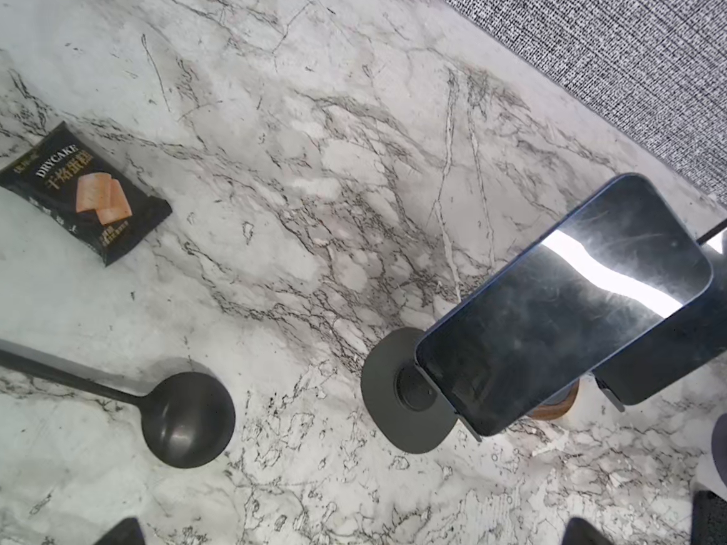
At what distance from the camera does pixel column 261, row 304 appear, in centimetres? about 27.5 cm
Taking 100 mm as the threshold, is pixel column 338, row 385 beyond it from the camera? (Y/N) Y
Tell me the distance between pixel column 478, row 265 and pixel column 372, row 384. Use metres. about 0.145 m
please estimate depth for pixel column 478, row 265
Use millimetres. about 369 mm
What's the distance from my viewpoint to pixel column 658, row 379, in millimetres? about 292 mm
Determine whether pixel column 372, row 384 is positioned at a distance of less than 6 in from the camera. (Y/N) N
